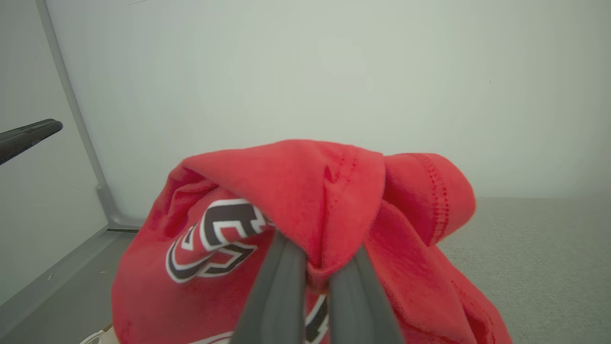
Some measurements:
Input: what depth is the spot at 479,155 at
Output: 0.714 metres
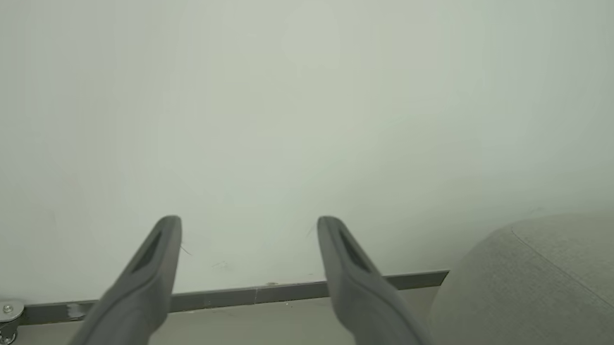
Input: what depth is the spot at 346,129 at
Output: 0.656 metres
